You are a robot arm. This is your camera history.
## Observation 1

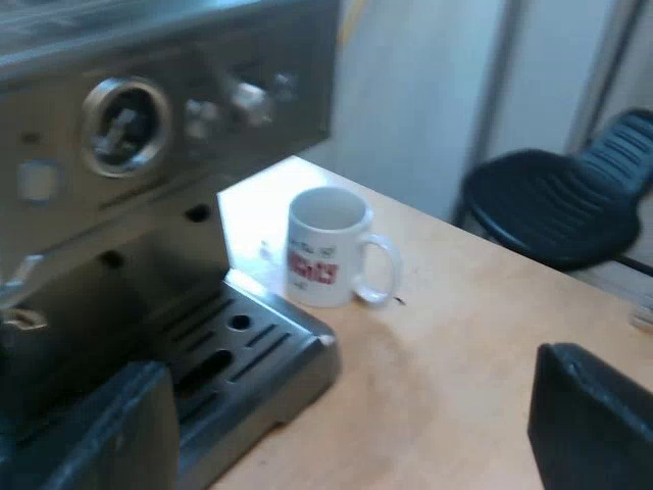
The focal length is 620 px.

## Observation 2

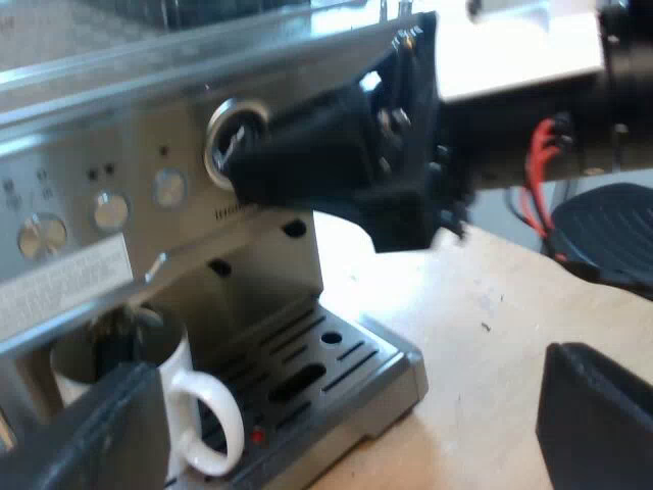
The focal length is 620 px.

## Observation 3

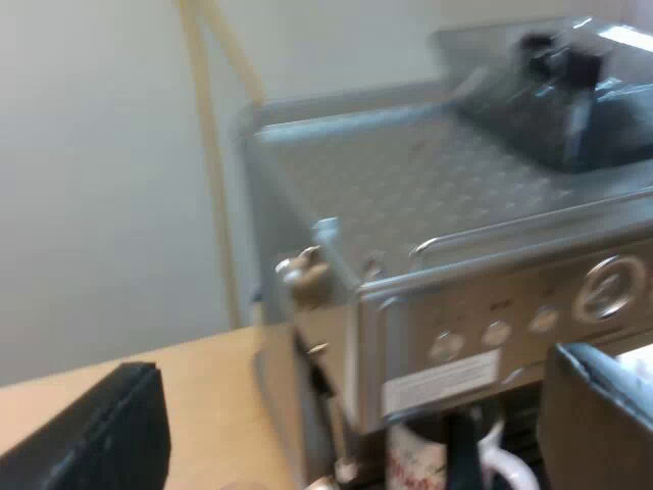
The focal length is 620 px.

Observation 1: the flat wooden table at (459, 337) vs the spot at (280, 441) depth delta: 0.110 meters
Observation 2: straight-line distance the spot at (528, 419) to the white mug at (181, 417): 0.299 meters
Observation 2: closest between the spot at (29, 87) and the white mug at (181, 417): the spot at (29, 87)
